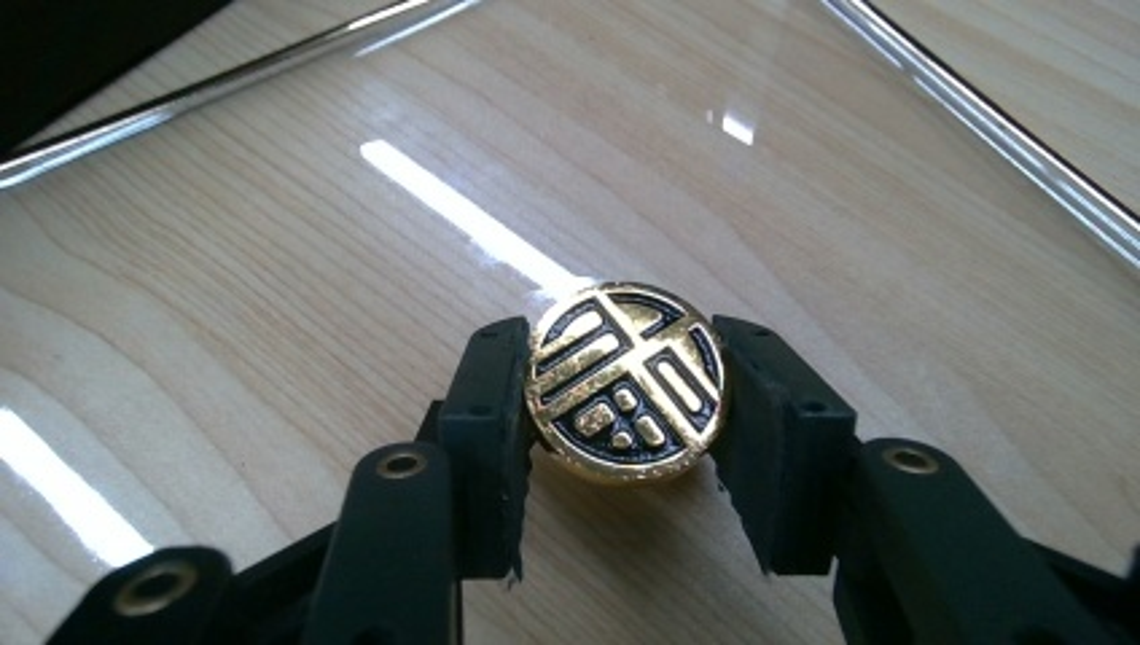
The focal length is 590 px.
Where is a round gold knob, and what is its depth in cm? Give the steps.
Position in the image: (622, 366)
Endpoints: (525, 382), (724, 382)
Apparent size = 724 − 525 = 199 px
Actual size ≈ 2.8 cm
Depth = focal length × actual size / apparent size = 590 × 2.8 / 199 = 8.3 cm
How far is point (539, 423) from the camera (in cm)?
7.9
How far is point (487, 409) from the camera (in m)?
0.070
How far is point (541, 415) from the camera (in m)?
0.079
